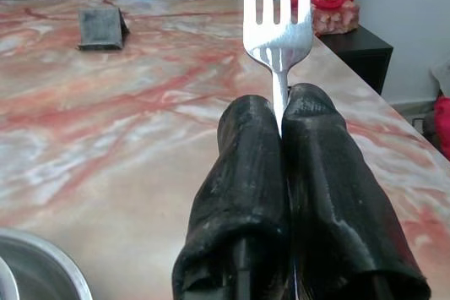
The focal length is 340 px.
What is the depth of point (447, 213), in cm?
28.0
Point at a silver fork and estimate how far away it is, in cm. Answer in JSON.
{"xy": [279, 46], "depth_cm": 11.5}
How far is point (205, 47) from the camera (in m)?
0.540
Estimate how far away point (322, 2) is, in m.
1.070
